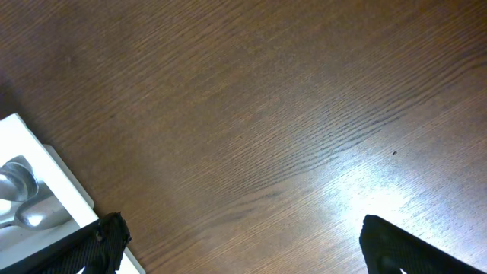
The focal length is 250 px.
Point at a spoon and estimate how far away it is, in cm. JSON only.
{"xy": [41, 214], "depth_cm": 24.8}
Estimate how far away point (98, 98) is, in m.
0.247
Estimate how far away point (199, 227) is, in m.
0.284
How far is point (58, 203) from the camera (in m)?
0.249
